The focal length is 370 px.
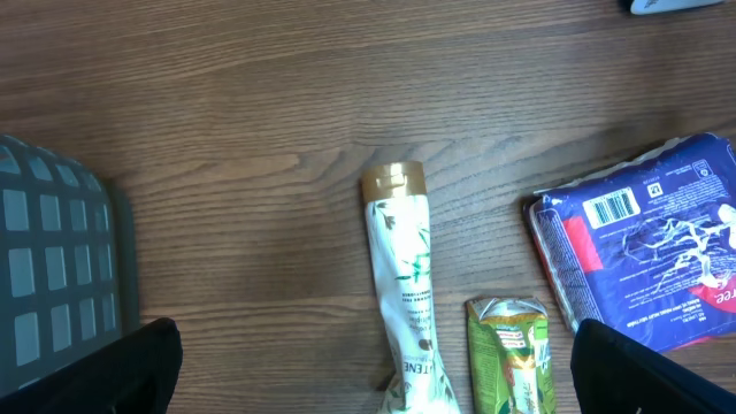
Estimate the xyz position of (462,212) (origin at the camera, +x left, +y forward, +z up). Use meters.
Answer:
(-0.077, 0.308, -0.003)

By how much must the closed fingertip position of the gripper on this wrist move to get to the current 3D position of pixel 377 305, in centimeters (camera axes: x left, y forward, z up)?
(-0.8, 21.3, -4.6)

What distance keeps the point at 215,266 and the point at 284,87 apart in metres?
0.166

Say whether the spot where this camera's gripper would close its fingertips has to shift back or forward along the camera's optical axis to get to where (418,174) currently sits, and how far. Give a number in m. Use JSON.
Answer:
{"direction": "forward", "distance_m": 0.182}

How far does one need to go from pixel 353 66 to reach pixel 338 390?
27.4 centimetres

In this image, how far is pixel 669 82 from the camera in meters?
0.302

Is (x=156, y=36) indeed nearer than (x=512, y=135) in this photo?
No

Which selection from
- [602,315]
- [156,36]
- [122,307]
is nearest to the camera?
[602,315]

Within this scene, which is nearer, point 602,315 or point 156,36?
point 602,315

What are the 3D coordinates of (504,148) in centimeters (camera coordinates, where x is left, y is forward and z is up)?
(-11.2, 30.9, 4.9)

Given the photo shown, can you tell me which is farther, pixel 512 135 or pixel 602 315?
pixel 512 135

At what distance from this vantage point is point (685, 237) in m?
0.239

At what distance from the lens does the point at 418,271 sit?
25.6cm

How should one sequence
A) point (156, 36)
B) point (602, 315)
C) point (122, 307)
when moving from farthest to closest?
1. point (156, 36)
2. point (122, 307)
3. point (602, 315)

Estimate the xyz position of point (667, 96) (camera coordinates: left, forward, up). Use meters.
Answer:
(-0.244, 0.302, 0.092)

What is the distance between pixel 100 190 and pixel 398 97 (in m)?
0.249

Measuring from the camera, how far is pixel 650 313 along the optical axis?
24.0 cm

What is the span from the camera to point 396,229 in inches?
10.26

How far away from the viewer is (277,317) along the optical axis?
0.314m

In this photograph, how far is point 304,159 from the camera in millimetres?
321

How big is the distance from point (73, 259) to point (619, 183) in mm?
367

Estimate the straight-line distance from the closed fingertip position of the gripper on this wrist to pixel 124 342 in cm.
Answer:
5.4

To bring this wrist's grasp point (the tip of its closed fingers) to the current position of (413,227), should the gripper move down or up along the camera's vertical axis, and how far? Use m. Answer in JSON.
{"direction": "up", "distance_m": 0.021}

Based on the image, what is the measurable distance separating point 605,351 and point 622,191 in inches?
8.40

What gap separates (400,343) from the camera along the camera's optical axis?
0.260 metres

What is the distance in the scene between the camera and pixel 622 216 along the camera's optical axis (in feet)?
0.801

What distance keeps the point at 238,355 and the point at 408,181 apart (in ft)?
0.674
